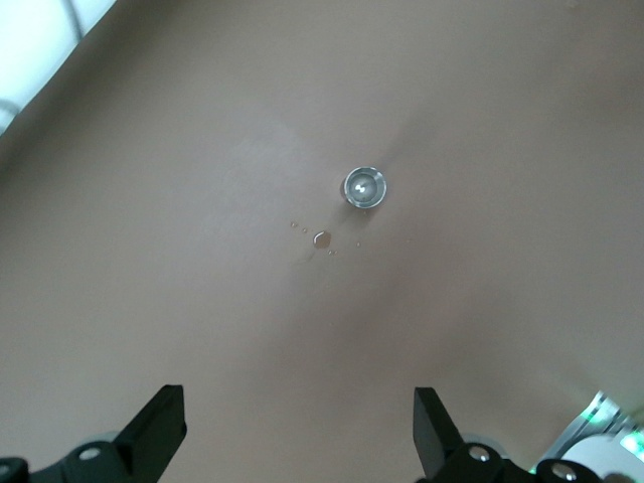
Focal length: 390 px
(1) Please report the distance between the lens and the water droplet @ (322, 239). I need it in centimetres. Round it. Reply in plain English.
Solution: Its depth is about 57 cm.
